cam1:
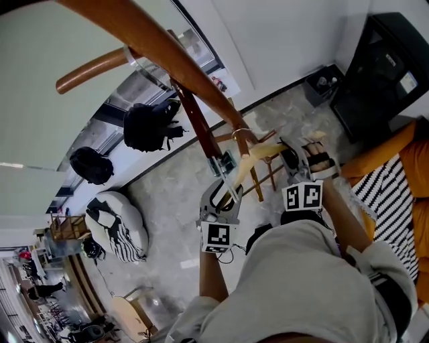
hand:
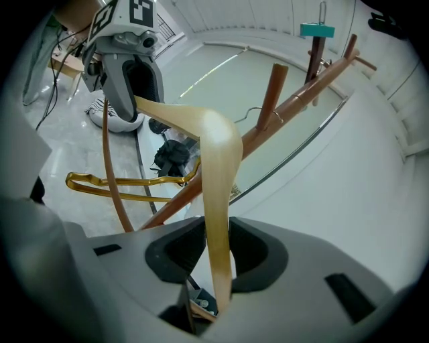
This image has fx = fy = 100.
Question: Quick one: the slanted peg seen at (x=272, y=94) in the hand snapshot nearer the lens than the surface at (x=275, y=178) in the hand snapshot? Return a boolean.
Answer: True

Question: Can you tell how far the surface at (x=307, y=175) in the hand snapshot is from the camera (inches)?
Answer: 20.3

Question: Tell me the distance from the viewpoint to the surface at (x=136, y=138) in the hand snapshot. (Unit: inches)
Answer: 58.2

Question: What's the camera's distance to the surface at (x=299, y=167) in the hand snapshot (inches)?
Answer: 21.4

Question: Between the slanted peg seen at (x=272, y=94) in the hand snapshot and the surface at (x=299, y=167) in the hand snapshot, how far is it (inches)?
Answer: 25.5

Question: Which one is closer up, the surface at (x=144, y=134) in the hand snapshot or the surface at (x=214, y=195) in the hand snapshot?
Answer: surface at (x=214, y=195) in the hand snapshot

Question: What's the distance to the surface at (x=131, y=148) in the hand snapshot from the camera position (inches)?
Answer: 51.0

